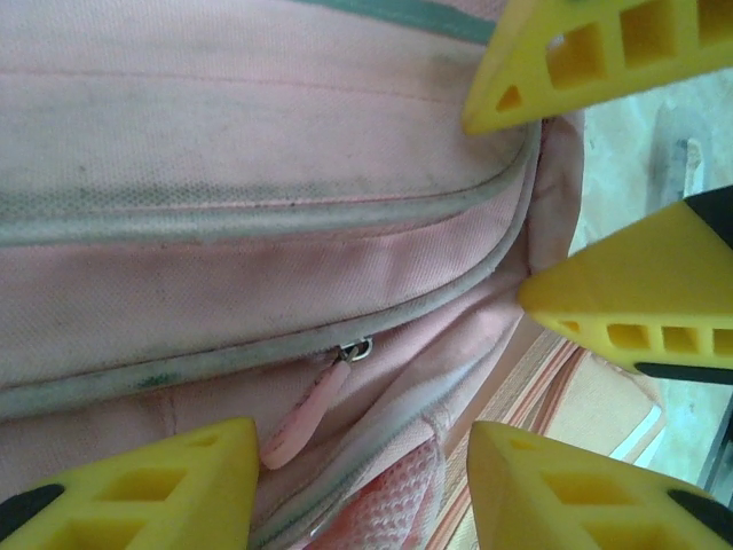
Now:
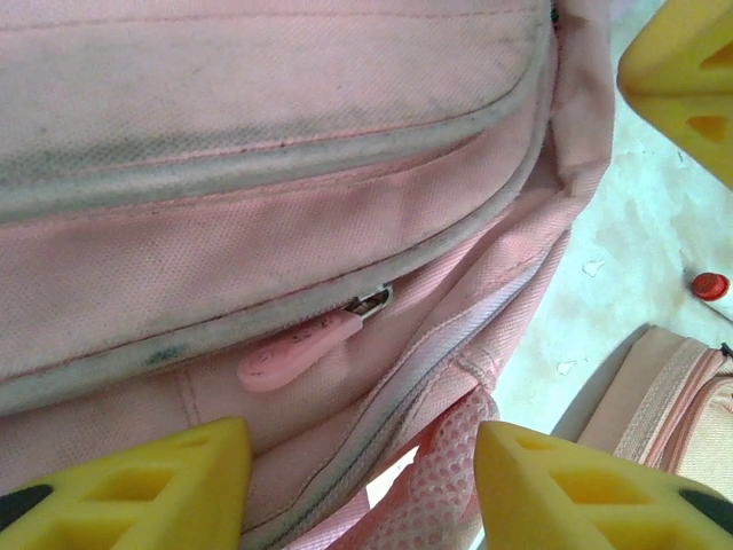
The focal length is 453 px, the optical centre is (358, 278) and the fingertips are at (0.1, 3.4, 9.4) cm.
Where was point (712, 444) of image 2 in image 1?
[591, 395]
